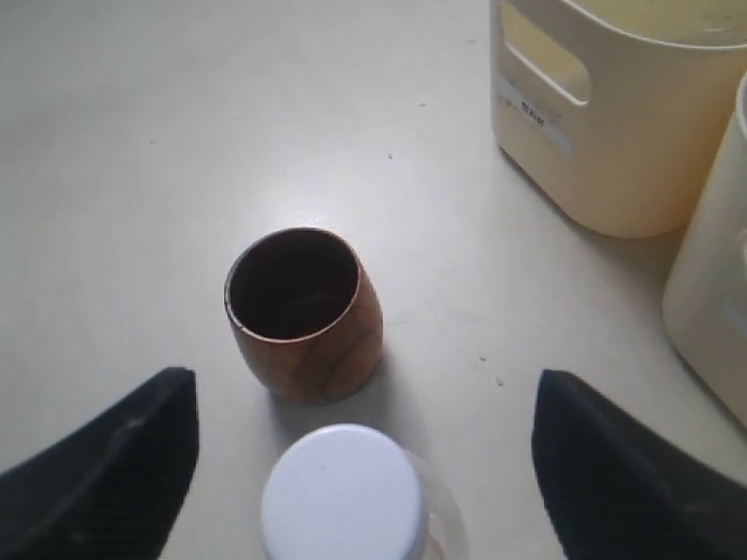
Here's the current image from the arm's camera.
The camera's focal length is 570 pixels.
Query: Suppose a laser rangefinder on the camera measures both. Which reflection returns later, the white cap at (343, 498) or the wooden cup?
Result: the wooden cup
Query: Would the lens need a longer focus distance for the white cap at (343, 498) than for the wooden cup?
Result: no
